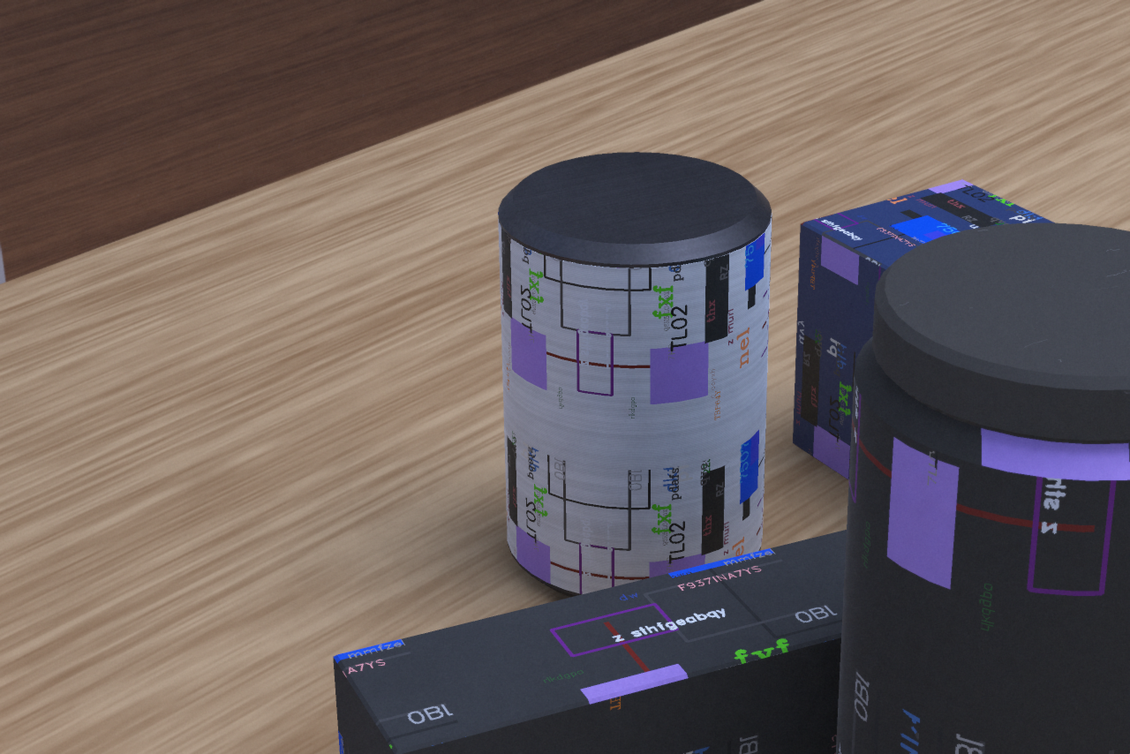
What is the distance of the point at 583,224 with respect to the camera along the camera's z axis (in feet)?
1.970

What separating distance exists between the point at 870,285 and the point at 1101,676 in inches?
8.56

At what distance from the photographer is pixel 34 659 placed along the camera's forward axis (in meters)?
0.619

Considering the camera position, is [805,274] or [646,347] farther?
[805,274]

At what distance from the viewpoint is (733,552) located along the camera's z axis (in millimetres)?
638

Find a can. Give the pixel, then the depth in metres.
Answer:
(633, 367), 0.600 metres

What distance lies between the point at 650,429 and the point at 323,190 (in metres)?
0.346

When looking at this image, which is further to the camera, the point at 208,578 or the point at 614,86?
the point at 614,86

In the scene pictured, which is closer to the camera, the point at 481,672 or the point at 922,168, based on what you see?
the point at 481,672

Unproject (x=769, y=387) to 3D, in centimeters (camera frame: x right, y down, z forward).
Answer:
(6.8, 0.3, 75.8)

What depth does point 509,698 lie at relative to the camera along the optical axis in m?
0.530

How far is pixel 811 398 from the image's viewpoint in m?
0.706

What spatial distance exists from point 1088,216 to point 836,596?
0.364 m

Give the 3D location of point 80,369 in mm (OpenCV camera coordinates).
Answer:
(-164, -3, 777)

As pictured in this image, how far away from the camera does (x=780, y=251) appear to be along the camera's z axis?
859 mm

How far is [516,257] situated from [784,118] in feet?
1.327

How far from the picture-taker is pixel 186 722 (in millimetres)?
591

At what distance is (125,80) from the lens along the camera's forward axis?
9.442 feet
